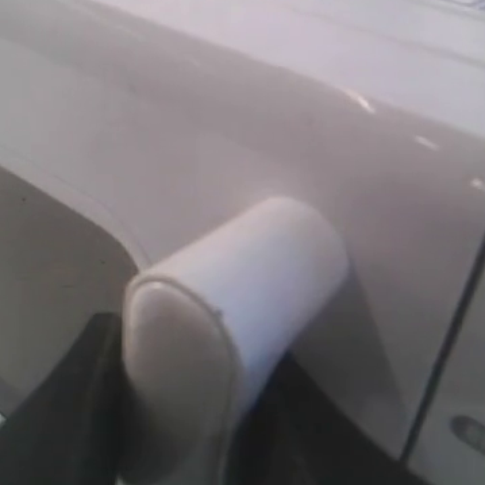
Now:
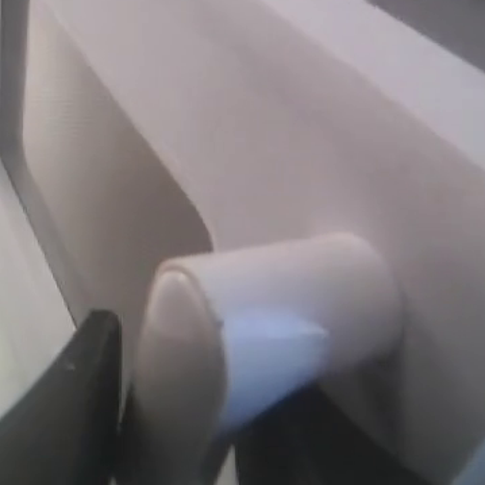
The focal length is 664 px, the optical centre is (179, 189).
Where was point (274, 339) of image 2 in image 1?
moved
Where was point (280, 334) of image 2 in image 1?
moved
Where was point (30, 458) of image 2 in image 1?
on the gripper
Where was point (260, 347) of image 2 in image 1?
moved
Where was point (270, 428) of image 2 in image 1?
on the gripper
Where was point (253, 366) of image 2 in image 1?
moved
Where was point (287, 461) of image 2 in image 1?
on the gripper
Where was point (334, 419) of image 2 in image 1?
on the gripper
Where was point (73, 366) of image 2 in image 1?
on the gripper
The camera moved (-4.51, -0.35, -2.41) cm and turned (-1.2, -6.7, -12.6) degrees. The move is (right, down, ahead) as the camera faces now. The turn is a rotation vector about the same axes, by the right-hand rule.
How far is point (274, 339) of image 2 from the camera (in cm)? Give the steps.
Same point in image 1: it moved, so can't triangulate
Depth by eye ~ 8.5 cm
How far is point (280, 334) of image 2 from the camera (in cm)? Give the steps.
Same point in image 1: it moved, so can't triangulate
Depth by eye ~ 8.6 cm
